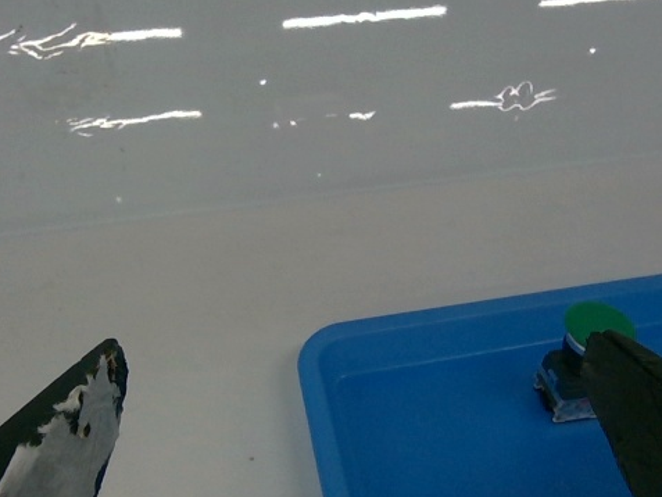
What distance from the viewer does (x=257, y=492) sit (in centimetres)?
32.2

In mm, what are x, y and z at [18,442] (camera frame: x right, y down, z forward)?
(-40, 25, 72)

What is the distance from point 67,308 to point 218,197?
0.183m

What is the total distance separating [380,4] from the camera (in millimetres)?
531

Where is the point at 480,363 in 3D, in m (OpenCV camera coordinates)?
(0.102, 0.079, 0.392)

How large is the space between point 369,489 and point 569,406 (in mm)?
130

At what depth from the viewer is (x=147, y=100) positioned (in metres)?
0.518

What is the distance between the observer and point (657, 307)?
1.370 ft

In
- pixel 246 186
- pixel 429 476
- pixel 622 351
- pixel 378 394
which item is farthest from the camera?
pixel 246 186

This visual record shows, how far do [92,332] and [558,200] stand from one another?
44.3 cm

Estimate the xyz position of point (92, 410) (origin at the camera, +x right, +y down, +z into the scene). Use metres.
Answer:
(-0.036, 0.025, 0.084)

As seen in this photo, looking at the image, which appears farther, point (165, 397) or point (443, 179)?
point (443, 179)

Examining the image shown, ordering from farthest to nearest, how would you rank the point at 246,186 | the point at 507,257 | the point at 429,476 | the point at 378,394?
the point at 246,186, the point at 507,257, the point at 378,394, the point at 429,476

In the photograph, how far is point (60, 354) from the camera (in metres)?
0.405

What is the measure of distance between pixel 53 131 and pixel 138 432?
1.008 feet

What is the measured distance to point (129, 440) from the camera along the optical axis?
0.348 metres

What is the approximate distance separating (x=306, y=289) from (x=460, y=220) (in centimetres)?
17.3

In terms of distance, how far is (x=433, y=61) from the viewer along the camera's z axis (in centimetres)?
56.0

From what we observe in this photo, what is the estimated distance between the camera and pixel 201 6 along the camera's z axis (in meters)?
0.498

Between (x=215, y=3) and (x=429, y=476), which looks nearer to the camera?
(x=429, y=476)

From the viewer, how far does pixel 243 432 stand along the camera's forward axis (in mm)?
352

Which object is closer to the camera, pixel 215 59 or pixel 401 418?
pixel 401 418
